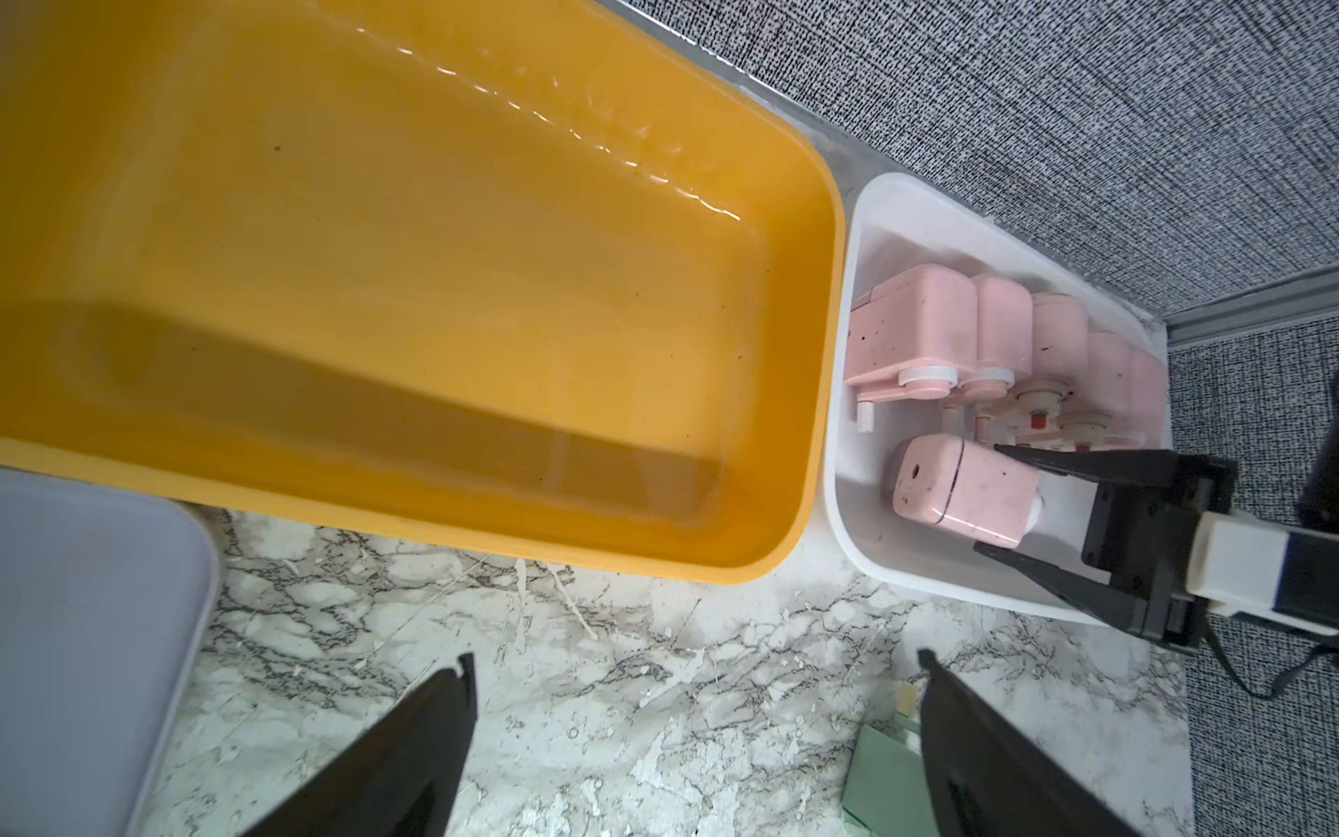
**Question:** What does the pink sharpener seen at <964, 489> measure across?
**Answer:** 5.5 centimetres, roughly.

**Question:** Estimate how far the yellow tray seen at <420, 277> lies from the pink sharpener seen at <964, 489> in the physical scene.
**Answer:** Roughly 34.2 centimetres.

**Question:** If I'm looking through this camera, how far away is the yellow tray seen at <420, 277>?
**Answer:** Approximately 24.7 centimetres.

